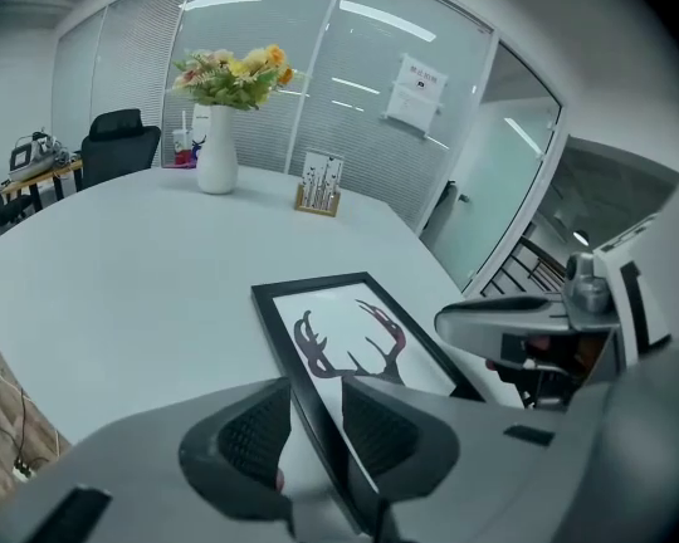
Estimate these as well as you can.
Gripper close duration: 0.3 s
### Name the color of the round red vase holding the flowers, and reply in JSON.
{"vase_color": "white", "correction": "The vase holding the flowers is tall and white, not round and red."}

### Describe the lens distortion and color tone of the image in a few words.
Wide-angle fisheye distortion, cool bluish-green tone.

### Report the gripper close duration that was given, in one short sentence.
The gripper close duration is 0.3 s.

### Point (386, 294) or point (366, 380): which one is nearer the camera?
Point (366, 380)

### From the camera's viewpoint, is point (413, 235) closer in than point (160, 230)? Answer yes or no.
No

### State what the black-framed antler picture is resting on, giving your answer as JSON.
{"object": "black-framed antler picture", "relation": "on", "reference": "white table"}

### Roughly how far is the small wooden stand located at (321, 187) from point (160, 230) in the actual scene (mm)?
344 millimetres

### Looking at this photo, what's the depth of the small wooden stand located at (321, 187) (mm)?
433 millimetres

